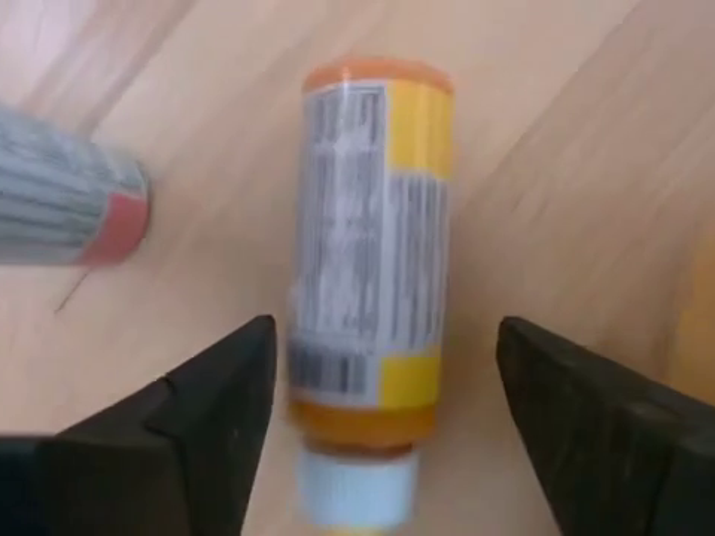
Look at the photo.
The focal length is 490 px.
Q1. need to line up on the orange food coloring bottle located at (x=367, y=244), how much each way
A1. left 0.4 cm, then up 2.5 cm

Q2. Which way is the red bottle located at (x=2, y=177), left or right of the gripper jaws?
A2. left

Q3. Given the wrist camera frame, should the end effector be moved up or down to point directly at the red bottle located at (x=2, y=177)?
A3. up

